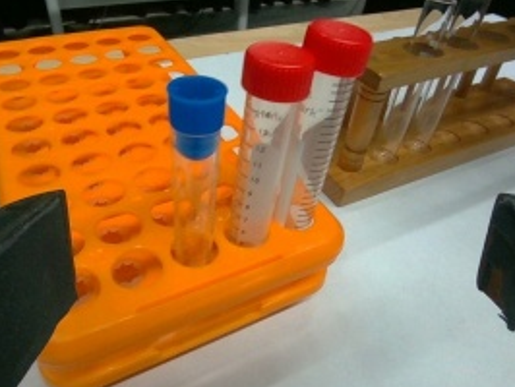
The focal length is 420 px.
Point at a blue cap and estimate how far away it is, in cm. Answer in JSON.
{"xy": [198, 91], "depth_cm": 11.6}
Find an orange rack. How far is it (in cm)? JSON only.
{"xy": [72, 88], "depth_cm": 24.6}
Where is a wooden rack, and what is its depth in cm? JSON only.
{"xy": [500, 115], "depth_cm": 32.5}
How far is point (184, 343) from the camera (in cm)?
16.4
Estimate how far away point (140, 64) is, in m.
0.274
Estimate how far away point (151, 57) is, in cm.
28.5
